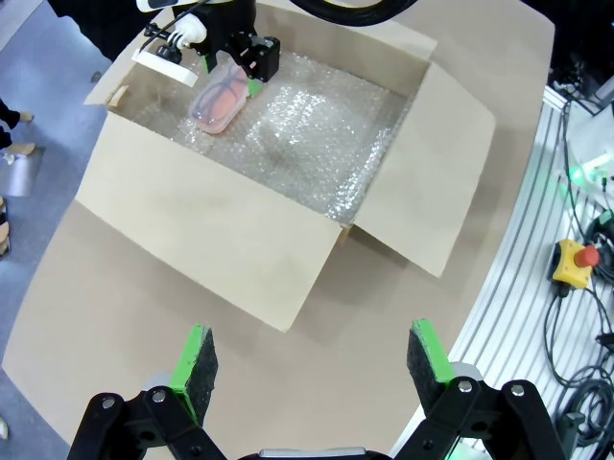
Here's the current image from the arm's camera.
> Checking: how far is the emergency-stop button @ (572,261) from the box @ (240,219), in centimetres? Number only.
60.4
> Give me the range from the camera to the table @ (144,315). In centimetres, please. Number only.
42.7
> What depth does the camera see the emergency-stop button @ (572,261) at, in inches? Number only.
20.7
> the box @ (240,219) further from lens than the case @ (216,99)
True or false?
False.
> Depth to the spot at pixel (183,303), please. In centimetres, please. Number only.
43.1
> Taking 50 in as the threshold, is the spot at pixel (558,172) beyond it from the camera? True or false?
False.
